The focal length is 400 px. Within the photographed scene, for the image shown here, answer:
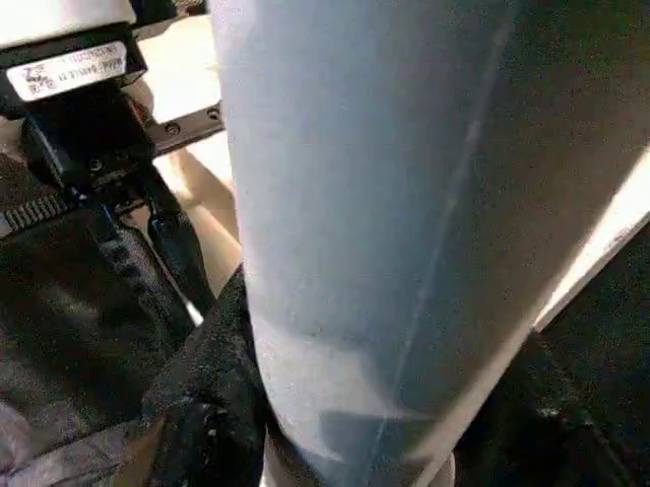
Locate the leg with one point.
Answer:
[386, 203]

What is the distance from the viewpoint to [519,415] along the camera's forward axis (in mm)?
72
